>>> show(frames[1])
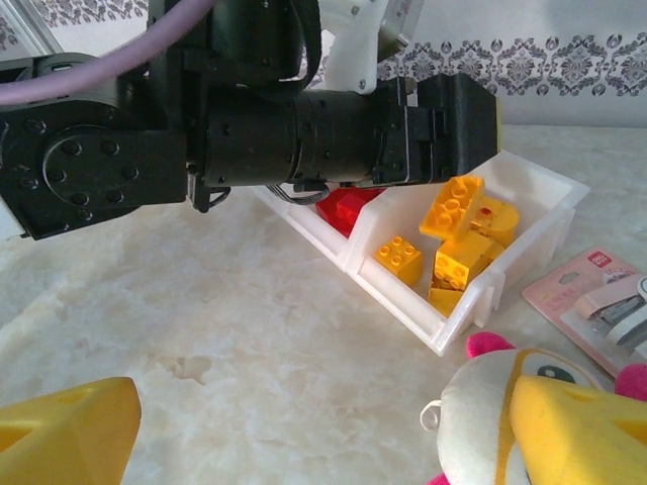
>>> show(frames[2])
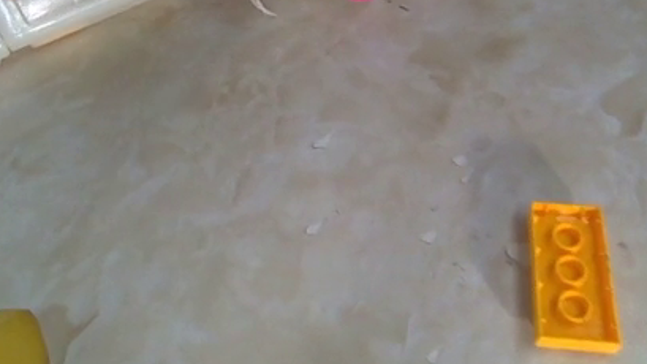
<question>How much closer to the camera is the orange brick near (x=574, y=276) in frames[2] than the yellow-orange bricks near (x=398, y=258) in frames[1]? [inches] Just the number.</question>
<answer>3.9</answer>
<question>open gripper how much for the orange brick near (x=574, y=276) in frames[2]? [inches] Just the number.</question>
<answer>1.3</answer>
